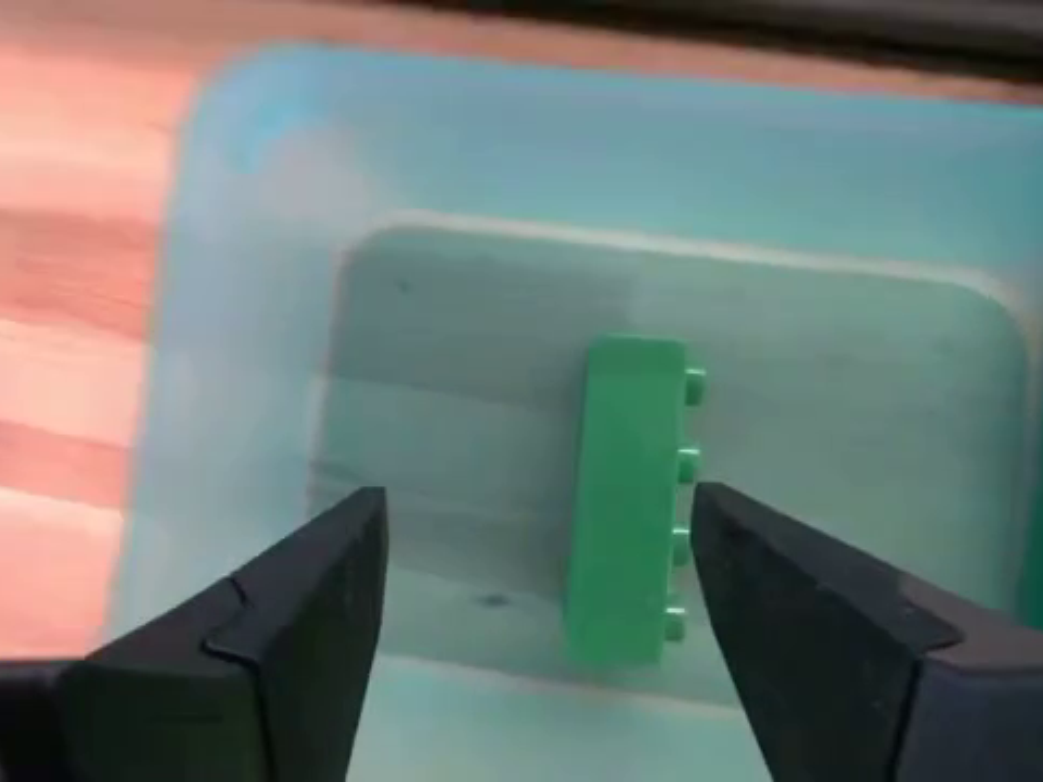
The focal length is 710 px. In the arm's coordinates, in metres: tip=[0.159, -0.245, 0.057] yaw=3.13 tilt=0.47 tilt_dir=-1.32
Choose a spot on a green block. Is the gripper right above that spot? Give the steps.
Green block: at (624, 615)
Spot straight below the gripper: (558, 493)
Offset right in the image ≈ 0.014 m
Offset up in the image ≈ -0.025 m
Image right, in the arm's axes = (cos(yaw), sin(yaw)) = (cos(3.13), sin(3.13)) = (-1.000, 0.012)
Image up, in the arm's axes = (-sin(yaw), cos(yaw)) = (-0.012, -1.000)
Move = offset right × image right + offset up × image up = 0.014 × (-1.000, 0.012) + (-0.025) × (-0.012, -1.000) = (-0.014, 0.025) m
Goal = tip + move = (0.159, -0.245) + (-0.014, 0.025) = (0.145, -0.220) m
Distance to move = √((-0.014)² + 0.025²) = 0.029 m
Lined up (within 0.02 m)? 0.029 ≥ 0.02, so no
